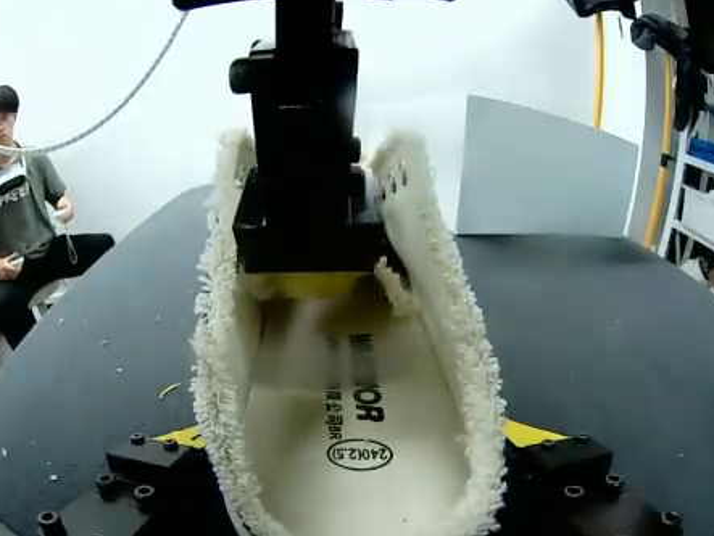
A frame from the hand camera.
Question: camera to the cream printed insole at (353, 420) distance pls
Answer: Depth: 0.097 meters.

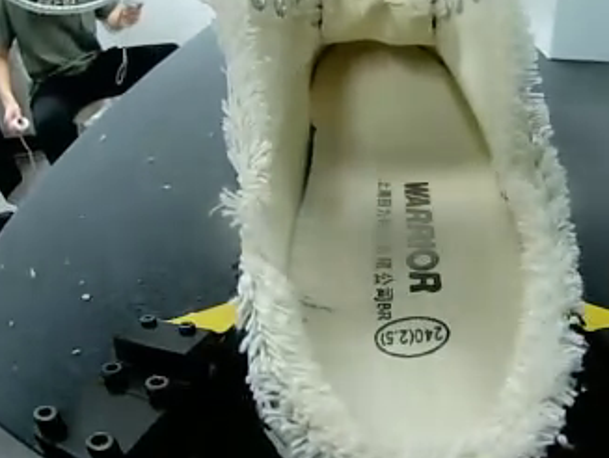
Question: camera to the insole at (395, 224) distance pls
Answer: Depth: 0.121 meters.

